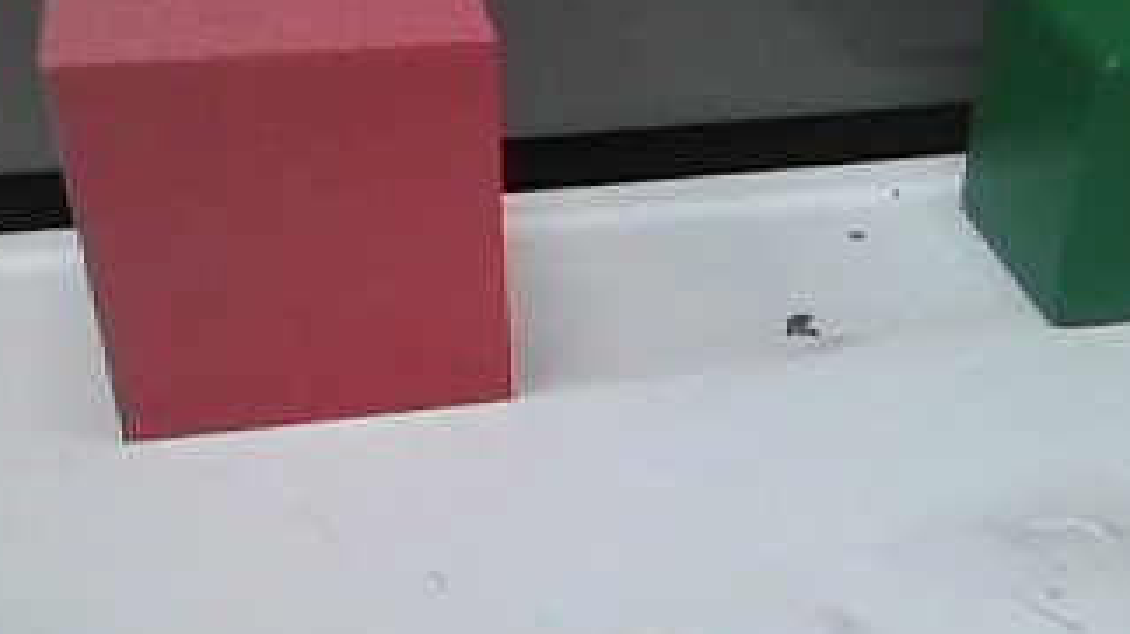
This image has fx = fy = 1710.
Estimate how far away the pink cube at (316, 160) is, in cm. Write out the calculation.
Physical span ≈ 5.7 cm
Opposite edges: (68, 176), (497, 149)
Apparent span = sqrt((497 - 68)^2 + (176 - 149)^2) = 430 px
Depth = focal length * physical span / apparent span = 1710 * 5.7 / 430 = 22.7 cm
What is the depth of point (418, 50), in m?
0.232
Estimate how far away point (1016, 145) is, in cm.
30.1
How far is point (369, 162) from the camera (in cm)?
24.0
